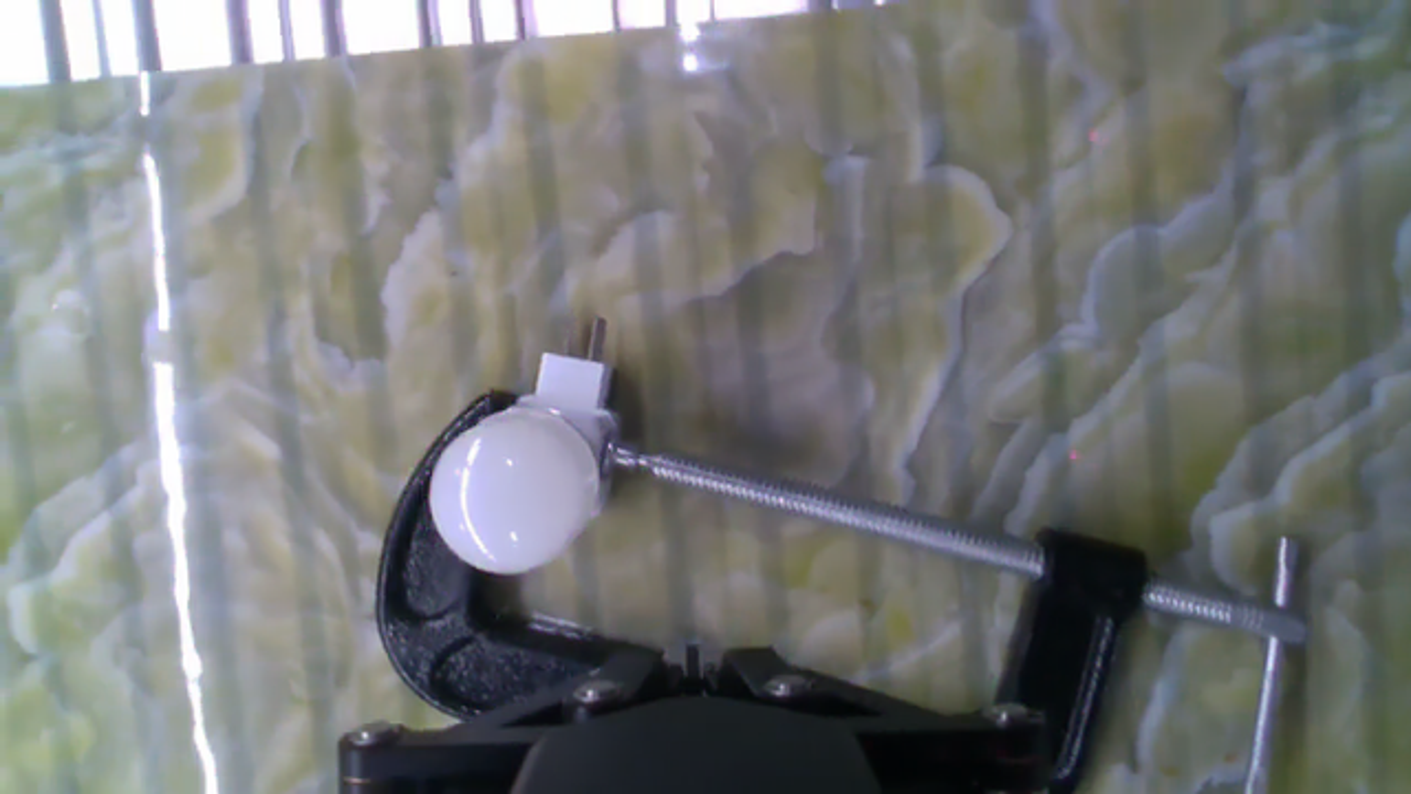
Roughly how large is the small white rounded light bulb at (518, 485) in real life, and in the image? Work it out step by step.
Real size ≈ 5.5 cm
Edge pixels: (453, 550), (575, 429)
Size in pixels = √((575 − 453)² + (550 − 429)²) = 172 px
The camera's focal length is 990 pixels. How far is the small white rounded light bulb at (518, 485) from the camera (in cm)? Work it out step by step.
Depth = focal length × real size / size in pixels = 990 × 5.5 / 172 = 31.7 cm
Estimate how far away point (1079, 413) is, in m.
0.407
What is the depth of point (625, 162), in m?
0.409
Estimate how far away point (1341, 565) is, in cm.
40.6
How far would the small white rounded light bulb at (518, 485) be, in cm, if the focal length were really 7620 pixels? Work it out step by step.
Depth = focal length × real size / size in pixels = 7620 × 5.5 / 172 = 243.7 cm
